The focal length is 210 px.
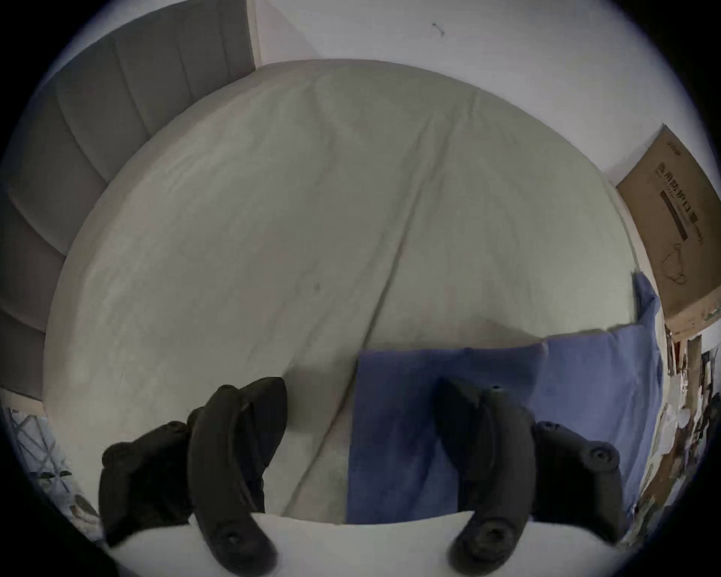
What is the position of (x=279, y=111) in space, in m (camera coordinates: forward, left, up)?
(0.200, 0.106, 0.231)

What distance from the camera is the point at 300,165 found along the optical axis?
6.06 inches

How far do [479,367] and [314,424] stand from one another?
9.7cm

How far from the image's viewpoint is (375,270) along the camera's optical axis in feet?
0.401

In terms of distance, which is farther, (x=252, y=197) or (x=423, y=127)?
(x=423, y=127)

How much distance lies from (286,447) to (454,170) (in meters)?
0.243

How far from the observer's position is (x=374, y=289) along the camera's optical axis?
0.387 ft

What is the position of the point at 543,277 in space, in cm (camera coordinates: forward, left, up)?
(13.2, -14.9, 0.9)

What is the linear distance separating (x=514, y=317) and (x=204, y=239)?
0.220 meters

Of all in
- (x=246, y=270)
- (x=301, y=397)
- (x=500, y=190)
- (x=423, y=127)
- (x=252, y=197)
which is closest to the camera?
(x=301, y=397)

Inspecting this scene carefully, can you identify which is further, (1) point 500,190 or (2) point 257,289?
(1) point 500,190

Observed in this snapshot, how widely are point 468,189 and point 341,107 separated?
19.2cm

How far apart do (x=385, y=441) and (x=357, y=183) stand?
169 mm

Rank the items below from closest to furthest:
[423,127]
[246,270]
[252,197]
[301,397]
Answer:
[301,397] < [246,270] < [252,197] < [423,127]

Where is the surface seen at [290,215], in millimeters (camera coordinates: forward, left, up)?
(133, 47, 50)

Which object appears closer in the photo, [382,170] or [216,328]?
[216,328]

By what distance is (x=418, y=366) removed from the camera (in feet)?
0.339

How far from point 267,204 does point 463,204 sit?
15.0 centimetres

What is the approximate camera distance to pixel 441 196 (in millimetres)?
151

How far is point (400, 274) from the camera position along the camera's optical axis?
122 millimetres

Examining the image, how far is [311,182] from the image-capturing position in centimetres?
14.6

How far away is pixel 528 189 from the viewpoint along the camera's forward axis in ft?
0.582

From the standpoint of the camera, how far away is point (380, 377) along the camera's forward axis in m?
0.100
